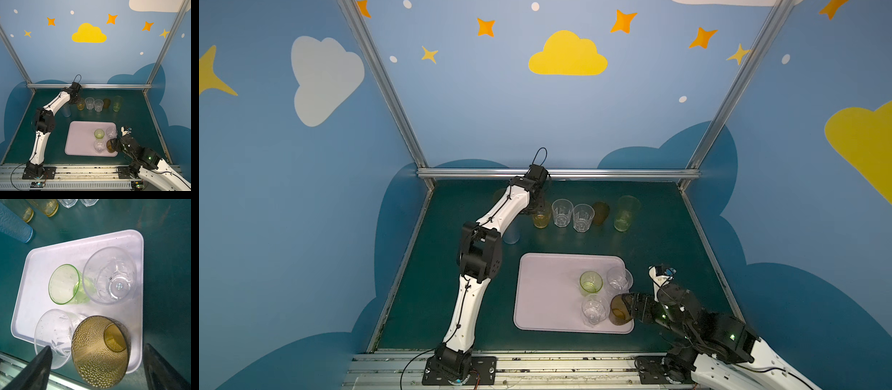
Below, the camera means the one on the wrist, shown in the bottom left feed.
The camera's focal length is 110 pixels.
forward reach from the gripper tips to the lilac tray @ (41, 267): 11.6 in.
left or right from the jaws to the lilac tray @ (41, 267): Left.
